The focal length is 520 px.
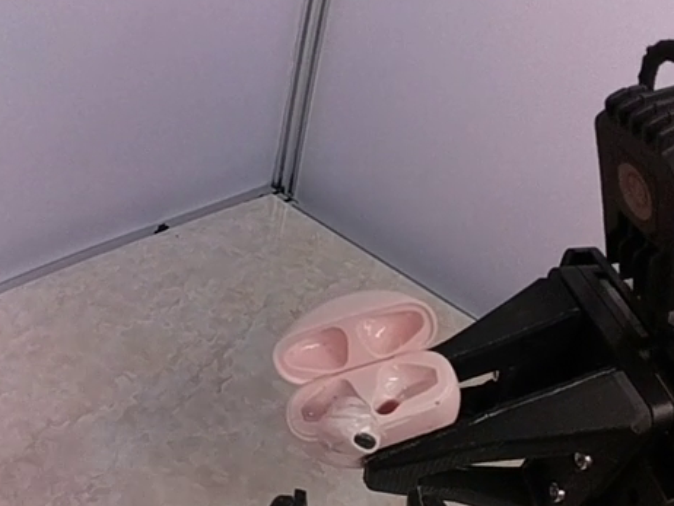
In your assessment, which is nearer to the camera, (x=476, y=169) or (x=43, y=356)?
(x=43, y=356)

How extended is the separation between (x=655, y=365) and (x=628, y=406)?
0.023 m

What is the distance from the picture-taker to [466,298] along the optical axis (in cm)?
74.4

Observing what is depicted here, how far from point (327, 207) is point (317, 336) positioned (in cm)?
73.1

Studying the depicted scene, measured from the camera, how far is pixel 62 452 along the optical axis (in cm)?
38.4

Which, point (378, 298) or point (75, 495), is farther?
point (75, 495)

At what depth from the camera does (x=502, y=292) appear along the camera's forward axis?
0.700 m

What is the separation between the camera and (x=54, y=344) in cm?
48.2

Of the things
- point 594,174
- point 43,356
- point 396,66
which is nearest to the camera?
point 43,356

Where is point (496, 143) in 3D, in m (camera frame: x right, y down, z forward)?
(0.207, -0.142, 0.638)

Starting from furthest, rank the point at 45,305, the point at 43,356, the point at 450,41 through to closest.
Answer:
the point at 450,41, the point at 45,305, the point at 43,356

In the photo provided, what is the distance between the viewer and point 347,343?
0.473 ft

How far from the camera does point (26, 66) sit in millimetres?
464

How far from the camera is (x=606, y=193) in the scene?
125 millimetres

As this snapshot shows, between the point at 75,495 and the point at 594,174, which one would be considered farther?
the point at 594,174

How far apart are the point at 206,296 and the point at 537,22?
1.696 ft

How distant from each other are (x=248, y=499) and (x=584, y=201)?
50.3 cm

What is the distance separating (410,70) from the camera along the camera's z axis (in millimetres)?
683

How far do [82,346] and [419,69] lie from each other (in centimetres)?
54.7

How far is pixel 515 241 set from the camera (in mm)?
664

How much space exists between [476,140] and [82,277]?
0.531 metres

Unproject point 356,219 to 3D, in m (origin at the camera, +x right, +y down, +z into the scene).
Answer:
(0.032, -0.054, 0.836)

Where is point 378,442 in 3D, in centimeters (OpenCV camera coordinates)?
(1.1, 5.0, 13.1)
